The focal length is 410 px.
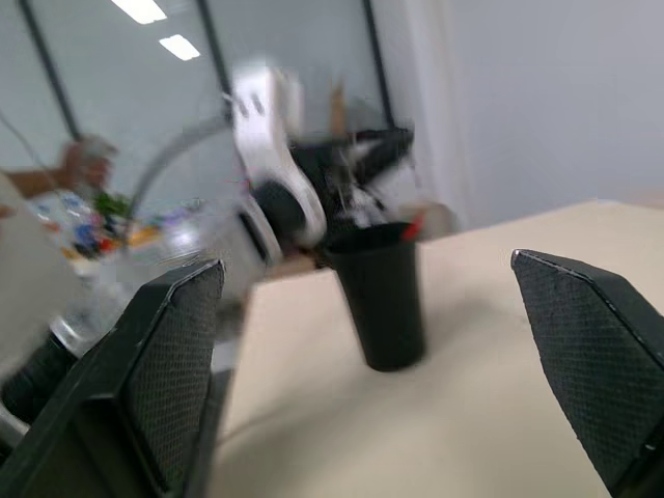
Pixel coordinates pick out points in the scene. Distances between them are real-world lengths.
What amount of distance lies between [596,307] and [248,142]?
238 millimetres

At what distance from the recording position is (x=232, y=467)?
0.297 metres

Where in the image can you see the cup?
(380, 303)

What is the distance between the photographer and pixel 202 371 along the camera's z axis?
0.081 meters

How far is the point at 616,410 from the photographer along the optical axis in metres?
0.067

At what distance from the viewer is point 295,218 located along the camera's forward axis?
28.8 cm

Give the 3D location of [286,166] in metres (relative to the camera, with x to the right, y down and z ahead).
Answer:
(-0.027, -0.055, 0.274)

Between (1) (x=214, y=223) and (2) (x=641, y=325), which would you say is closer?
(2) (x=641, y=325)

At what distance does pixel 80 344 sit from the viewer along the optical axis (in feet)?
0.880

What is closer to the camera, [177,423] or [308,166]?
[177,423]

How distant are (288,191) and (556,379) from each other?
21.7 cm

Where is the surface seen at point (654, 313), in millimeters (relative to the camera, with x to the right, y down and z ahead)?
(52, 10, 64)

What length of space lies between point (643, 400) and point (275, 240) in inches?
9.72

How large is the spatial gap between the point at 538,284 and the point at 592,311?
17mm

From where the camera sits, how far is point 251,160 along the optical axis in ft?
0.910

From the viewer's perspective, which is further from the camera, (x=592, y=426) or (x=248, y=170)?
(x=248, y=170)

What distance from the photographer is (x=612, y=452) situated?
0.068 meters

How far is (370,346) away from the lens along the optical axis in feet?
1.195
